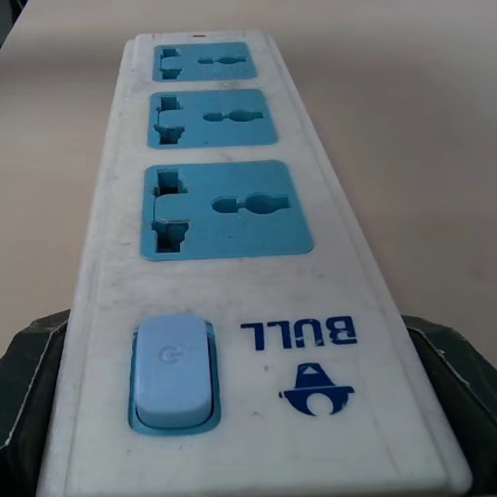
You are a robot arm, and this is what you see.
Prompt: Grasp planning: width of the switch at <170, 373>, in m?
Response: 0.011 meters

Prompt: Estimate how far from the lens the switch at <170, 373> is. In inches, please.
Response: 2.5 inches

